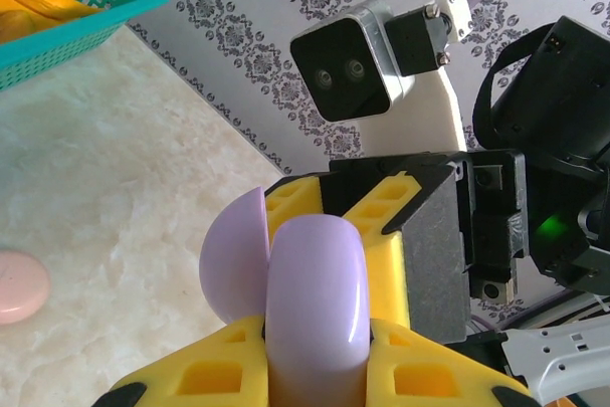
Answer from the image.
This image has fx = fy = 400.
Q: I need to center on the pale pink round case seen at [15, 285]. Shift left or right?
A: Left
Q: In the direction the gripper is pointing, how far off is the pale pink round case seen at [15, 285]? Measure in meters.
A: Roughly 0.130 meters
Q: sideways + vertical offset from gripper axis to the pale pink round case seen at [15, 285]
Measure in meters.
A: Left by 0.194 meters and down by 0.088 meters
